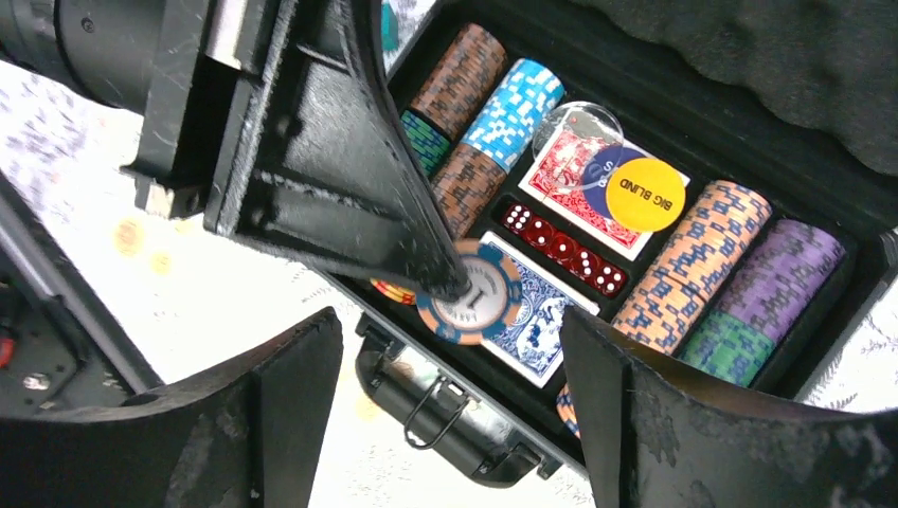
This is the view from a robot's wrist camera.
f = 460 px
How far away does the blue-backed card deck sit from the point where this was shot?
Roughly 301 millimetres
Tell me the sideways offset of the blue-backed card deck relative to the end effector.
48 millimetres right
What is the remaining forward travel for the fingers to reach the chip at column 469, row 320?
Roughly 11 millimetres
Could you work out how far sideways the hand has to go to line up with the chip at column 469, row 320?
7 millimetres right
